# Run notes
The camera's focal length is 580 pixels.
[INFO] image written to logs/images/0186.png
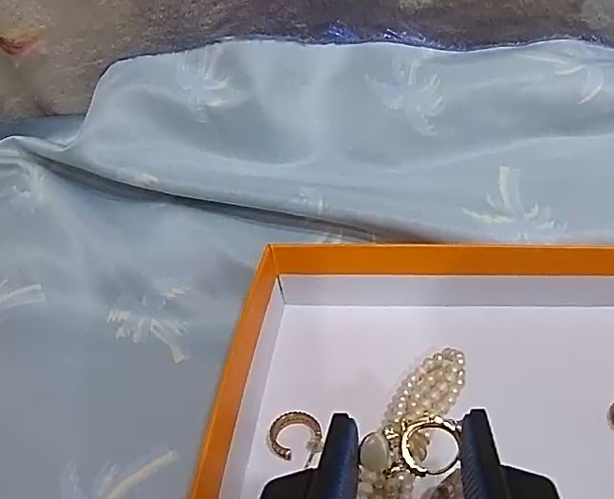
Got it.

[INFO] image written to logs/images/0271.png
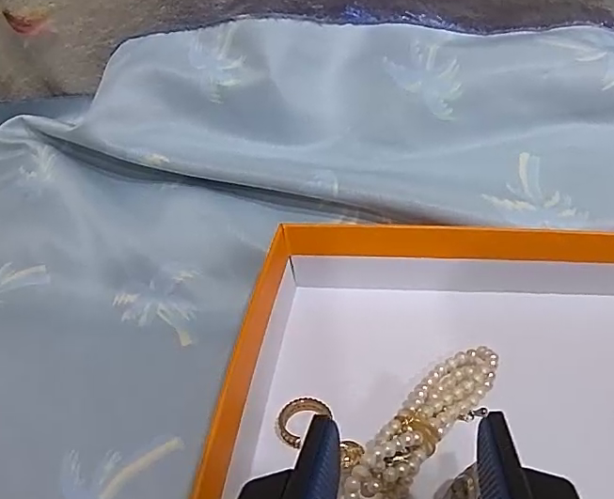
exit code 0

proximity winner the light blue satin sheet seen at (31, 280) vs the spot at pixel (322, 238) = spot at pixel (322, 238)
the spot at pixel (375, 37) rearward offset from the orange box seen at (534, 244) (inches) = 2.7
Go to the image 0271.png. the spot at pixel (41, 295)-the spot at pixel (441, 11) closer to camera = spot at pixel (41, 295)
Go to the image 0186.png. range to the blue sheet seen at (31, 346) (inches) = 9.3
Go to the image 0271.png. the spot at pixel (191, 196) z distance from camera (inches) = 10.5
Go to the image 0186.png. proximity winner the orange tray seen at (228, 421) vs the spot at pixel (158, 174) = orange tray seen at (228, 421)
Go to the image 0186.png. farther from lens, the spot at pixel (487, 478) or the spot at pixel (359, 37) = spot at pixel (359, 37)
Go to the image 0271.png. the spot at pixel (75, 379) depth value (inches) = 8.3
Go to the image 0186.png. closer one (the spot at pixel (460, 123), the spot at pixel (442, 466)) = spot at pixel (442, 466)
